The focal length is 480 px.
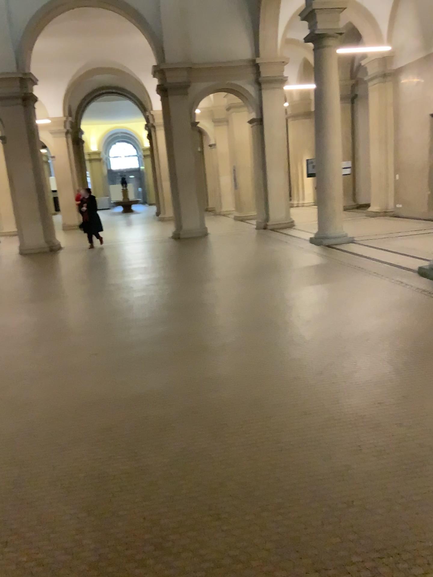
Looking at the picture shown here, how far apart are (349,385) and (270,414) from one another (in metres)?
0.71

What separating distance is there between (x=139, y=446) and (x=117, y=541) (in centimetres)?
79

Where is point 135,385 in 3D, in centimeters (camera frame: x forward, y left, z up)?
(383, 64, -82)

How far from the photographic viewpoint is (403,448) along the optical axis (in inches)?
106

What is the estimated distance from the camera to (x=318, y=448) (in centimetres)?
274

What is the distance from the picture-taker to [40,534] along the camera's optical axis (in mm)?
2242

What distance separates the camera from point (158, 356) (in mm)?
4410

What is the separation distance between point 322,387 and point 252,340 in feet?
3.96

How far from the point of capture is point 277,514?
7.34 ft

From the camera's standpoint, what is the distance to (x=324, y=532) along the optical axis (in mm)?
2104

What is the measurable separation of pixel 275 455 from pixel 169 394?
3.78 ft

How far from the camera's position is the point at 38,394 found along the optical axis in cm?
381

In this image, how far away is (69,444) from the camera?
3025 millimetres

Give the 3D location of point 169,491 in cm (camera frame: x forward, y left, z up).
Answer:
(247, 24, -107)

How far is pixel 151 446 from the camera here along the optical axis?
115 inches

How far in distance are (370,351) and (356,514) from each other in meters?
2.11

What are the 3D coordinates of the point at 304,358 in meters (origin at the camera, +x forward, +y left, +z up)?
(4.11, -0.76, -0.65)
